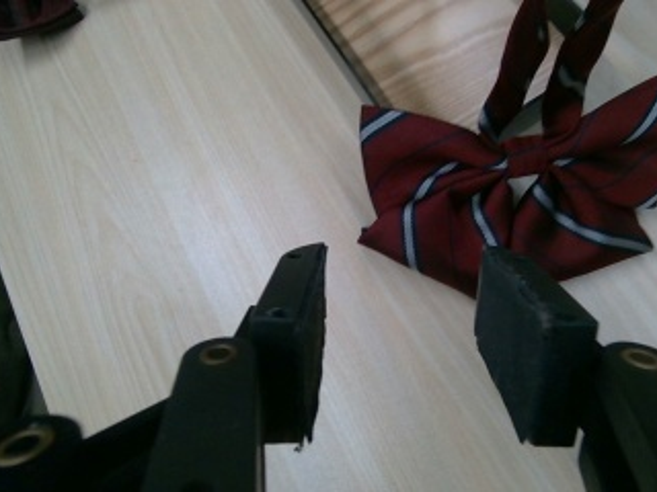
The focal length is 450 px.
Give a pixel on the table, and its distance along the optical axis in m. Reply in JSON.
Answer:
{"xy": [161, 175], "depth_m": 0.257}

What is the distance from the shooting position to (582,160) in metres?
0.175

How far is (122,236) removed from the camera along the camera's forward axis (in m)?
0.256

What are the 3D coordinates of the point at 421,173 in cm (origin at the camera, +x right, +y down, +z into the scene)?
(4.0, -3.1, 19.0)

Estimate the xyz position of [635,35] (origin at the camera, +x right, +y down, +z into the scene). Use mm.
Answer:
(152, -104, 209)

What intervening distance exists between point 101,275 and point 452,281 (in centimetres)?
19.0

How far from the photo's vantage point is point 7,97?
0.294 metres

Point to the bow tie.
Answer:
(530,199)

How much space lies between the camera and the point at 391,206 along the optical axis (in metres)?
0.196

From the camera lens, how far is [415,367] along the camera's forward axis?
208 millimetres

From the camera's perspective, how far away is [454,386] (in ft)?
0.665

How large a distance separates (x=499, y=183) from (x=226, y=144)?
0.148 meters

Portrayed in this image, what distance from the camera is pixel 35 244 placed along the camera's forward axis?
0.269m

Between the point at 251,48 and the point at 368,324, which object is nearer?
the point at 368,324

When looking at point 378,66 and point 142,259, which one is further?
point 142,259

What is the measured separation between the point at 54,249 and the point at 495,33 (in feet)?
0.877

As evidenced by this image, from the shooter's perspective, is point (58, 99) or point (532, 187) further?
point (58, 99)

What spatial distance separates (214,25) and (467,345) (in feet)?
0.750

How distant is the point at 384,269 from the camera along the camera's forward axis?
0.720 ft
